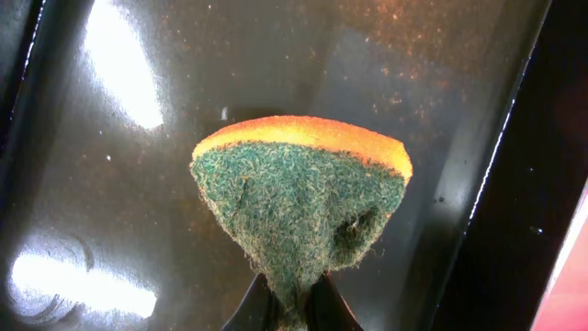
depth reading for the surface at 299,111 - 11.8 cm.
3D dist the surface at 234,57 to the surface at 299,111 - 3.2 cm.
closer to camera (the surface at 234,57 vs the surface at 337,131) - The surface at 337,131.
